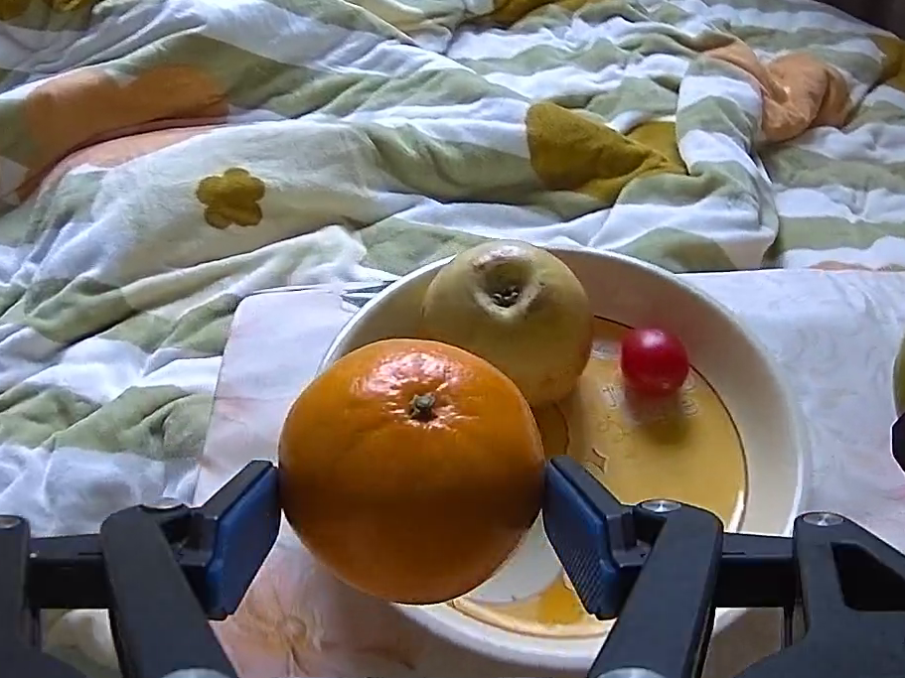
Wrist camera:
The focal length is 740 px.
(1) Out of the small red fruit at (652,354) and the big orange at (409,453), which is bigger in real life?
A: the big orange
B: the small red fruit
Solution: A
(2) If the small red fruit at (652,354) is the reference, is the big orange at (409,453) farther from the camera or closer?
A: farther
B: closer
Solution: B
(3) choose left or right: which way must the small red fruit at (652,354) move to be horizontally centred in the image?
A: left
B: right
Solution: A
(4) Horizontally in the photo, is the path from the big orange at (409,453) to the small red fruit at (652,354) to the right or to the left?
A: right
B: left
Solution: A
